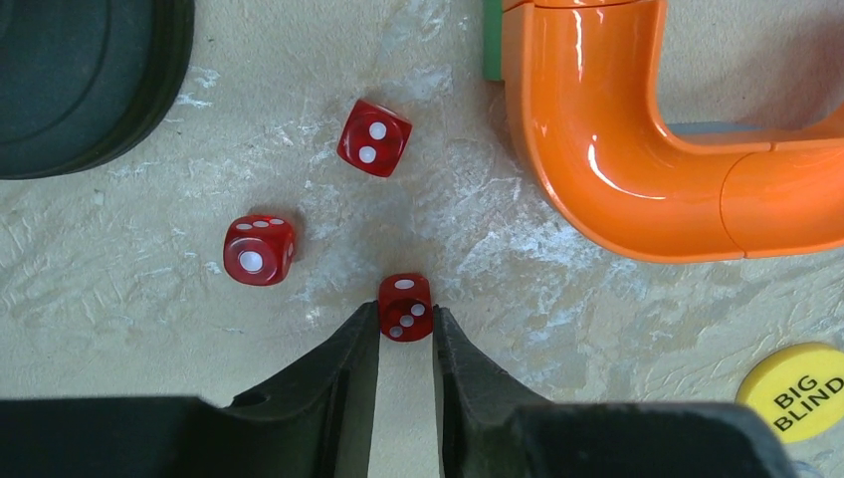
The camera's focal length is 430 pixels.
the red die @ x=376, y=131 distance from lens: 11.6 cm
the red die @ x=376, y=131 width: 1.7 cm
